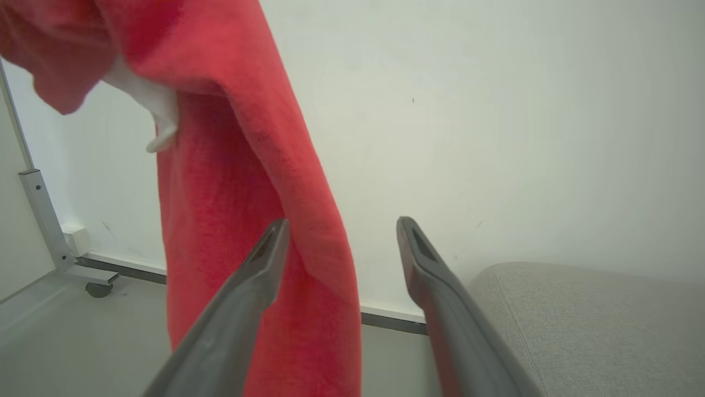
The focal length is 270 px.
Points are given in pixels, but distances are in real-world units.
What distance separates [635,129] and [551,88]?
0.167m

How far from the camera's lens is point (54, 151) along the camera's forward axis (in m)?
0.696

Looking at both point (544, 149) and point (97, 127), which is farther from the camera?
point (97, 127)

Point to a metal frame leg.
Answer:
(43,220)

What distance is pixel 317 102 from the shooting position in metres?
0.541

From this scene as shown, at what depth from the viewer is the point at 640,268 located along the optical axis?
1.780 feet

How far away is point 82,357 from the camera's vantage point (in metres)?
0.590

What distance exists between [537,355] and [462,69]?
45.9 centimetres

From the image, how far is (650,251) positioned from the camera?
1.721 feet

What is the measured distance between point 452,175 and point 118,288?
3.265ft

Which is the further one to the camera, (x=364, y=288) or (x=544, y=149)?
(x=364, y=288)

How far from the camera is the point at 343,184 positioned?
0.597m

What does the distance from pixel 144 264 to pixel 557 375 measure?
99.7 cm

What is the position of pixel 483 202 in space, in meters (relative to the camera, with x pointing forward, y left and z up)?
(0.556, -0.269, 0.035)

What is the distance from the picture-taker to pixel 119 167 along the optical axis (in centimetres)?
68.5

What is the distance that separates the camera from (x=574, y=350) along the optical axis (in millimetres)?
299

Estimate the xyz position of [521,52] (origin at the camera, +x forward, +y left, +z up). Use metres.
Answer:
(0.448, -0.285, 0.285)

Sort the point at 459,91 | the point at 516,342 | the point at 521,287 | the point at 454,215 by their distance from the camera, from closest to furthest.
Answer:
the point at 516,342, the point at 521,287, the point at 459,91, the point at 454,215
